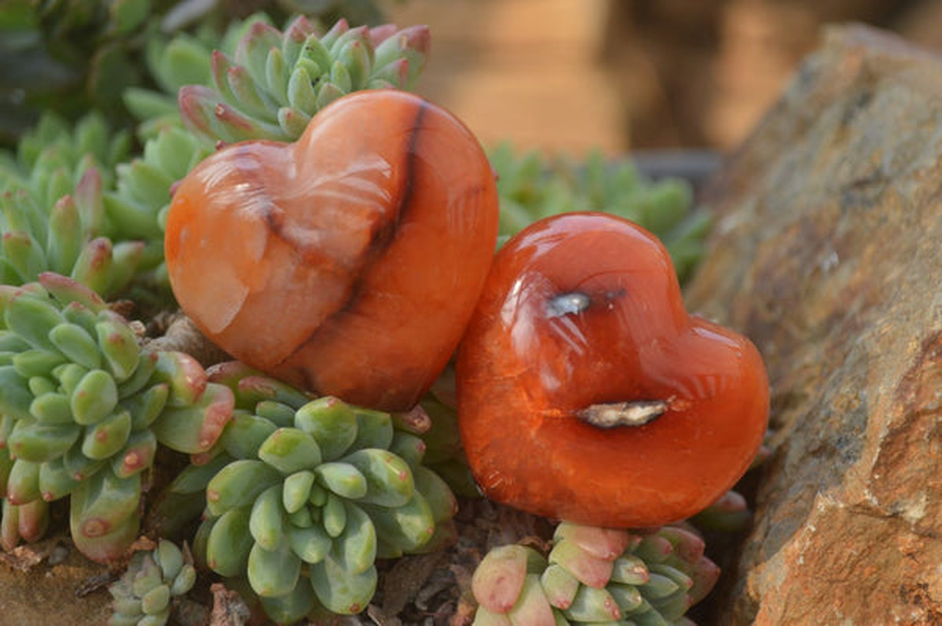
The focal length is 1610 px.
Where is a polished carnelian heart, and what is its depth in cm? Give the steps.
Pixel: (341, 247)
Edge pixels: (181, 303), (495, 193)
Size in pixels = √((495 - 181)² + (303 - 193)²) = 333 px
Real size ≈ 5.7 cm
Distance from the camera = focal length · real size / size in pixels = 1610 · 5.7 / 333 = 27.6 cm
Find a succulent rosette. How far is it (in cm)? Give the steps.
Pixel: (299, 77)
Edge pixels: (182, 112), (427, 36)
Size in pixels = √((427 - 182)² + (112 - 36)²) = 257 px
Real size ≈ 4.9 cm
Distance from the camera = focal length · real size / size in pixels = 1610 · 4.9 / 257 = 30.7 cm
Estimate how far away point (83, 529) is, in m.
0.281
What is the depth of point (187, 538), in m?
0.301
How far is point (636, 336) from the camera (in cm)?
27.6
